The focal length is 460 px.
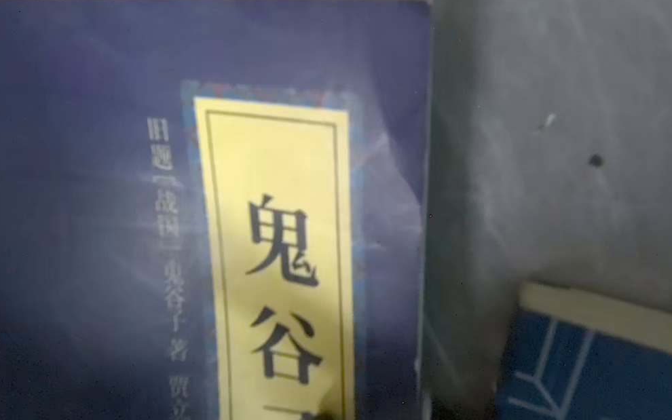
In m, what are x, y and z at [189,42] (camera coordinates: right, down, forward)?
(-0.024, -0.027, 0.078)

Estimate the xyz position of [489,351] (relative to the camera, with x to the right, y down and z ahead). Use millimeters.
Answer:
(31, 26, 90)

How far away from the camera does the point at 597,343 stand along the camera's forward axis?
7.1cm

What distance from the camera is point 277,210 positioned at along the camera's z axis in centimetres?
8.4

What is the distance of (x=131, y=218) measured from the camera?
0.09 meters

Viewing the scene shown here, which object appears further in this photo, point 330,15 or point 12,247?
point 12,247

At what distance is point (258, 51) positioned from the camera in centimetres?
7.6

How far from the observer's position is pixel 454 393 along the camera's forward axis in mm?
96

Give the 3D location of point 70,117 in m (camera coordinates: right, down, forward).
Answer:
(-0.048, -0.016, 0.088)

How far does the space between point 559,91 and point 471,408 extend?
0.06 meters

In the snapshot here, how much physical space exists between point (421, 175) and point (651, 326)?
44 mm

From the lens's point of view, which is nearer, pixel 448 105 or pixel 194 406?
pixel 448 105

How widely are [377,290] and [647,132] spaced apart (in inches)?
2.01

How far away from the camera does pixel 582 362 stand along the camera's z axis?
0.239ft

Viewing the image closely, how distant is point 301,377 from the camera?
0.09 metres

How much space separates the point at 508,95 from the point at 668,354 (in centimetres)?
4.5

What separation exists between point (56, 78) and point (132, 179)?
21 mm

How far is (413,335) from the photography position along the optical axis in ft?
0.27

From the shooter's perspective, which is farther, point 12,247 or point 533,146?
point 12,247

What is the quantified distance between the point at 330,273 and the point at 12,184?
6.4cm

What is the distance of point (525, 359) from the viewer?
77mm
